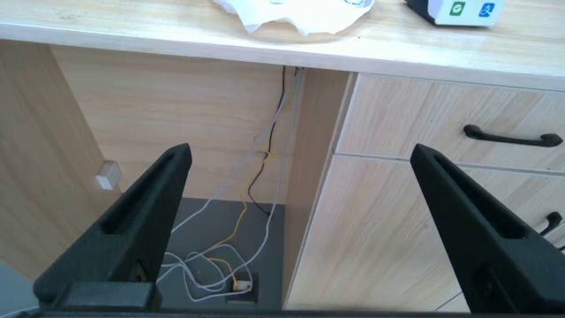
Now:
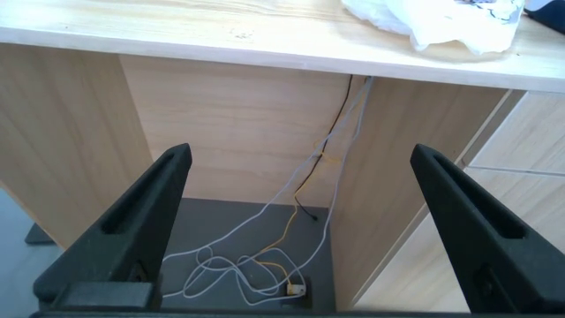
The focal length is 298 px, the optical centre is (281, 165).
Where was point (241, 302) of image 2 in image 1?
[185, 298]
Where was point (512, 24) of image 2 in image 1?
[363, 8]
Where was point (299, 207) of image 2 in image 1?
[252, 203]
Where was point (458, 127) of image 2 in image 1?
[332, 114]
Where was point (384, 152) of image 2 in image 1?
[305, 145]
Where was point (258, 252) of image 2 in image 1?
[208, 248]
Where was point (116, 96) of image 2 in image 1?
[49, 89]
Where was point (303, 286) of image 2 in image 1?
[249, 282]
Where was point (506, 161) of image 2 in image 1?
[370, 147]
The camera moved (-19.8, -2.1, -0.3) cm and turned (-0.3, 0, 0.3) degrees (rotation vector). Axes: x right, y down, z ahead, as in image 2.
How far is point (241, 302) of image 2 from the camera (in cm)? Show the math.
Match in image 1: (185, 298)
Lens distortion: small
With the camera's turn undone = (185, 298) rotated by (0.3, 0, -0.3) degrees = (186, 297)
Parallax in x = 186 − 241 = -55 px
Pixels from centre = 186 − 281 = -95 px
Depth = (focal length × move right − pixels from centre × move ahead) / parallax = (298 × (-19.8) − (-95) × (-0.3)) / (-55) = (-5900.4 − 28.5) / (-55) = -5928.9 / (-55) = 107.8 cm
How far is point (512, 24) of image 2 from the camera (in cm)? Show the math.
Match in image 1: (363, 8)
Lens distortion: small
With the camera's turn undone = (363, 8) rotated by (0.3, 0, -0.3) degrees = (362, 6)
Parallax in x = 362 − 512 = -150 px
Pixels from centre = 362 − 281 = 81 px
Depth = (focal length × move right − pixels from centre × move ahead) / parallax = (298 × (-19.8) − 81 × (-0.3)) / (-150) = (-5900.4 − (-24.3)) / (-150) = -5876.1 / (-150) = 39.2 cm
